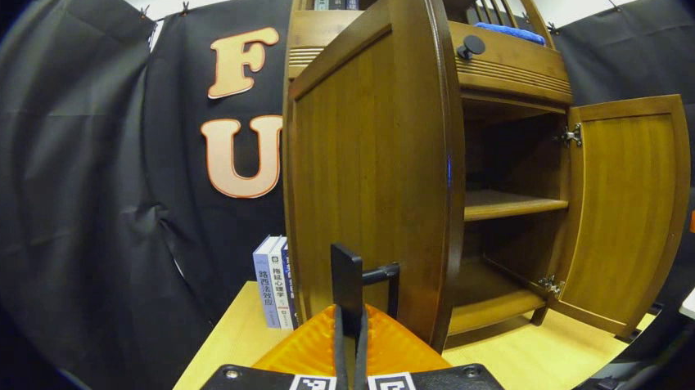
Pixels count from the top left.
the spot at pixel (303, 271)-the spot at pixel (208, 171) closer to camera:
spot at pixel (303, 271)
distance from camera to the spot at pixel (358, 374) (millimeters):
68
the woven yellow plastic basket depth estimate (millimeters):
Not in the image.
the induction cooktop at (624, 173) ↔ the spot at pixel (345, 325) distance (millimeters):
Can't see any induction cooktop.
